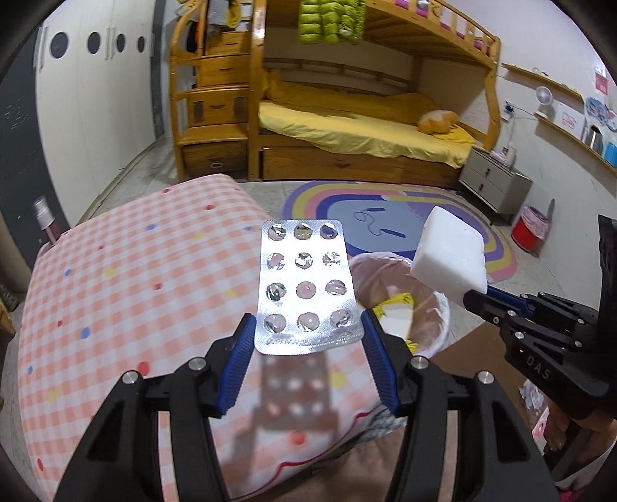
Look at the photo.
1. How wide is the foil blister pack from the gripper's point of view, in centimeters?
5.5 cm
2. Which is nearest the camera out of the white foam block at column 448, row 260 and the foil blister pack?
the foil blister pack
